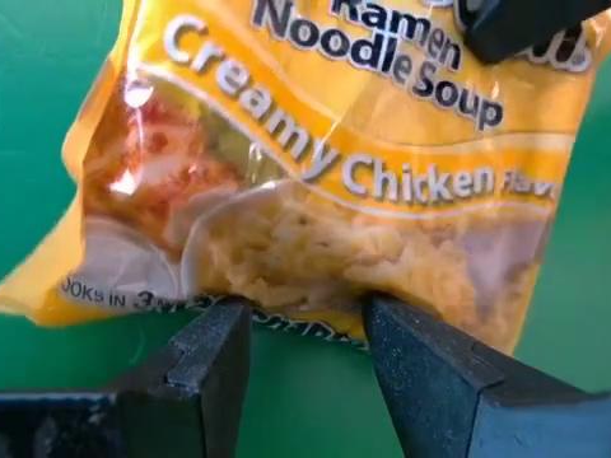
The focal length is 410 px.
depth reading for the spot at (377, 276): 0.09 meters
depth reading for the spot at (33, 185): 0.11 meters
depth reading for the spot at (275, 228): 0.09 meters
depth reading for the spot at (438, 367): 0.07 meters
depth reading for the spot at (349, 419): 0.13 meters
